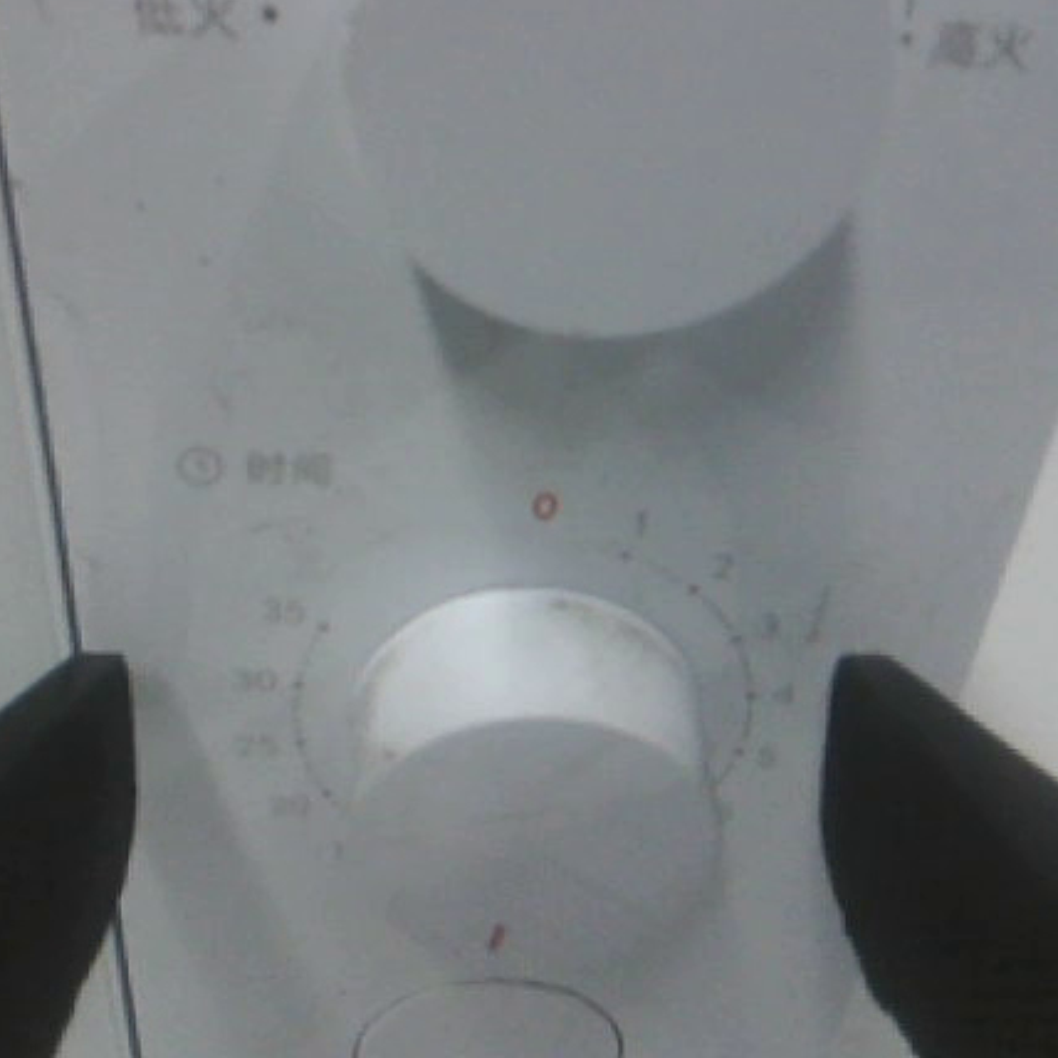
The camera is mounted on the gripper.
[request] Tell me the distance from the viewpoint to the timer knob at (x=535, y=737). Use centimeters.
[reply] roughly 11.4 centimeters
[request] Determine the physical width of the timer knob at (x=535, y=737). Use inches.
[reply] roughly 1.3 inches
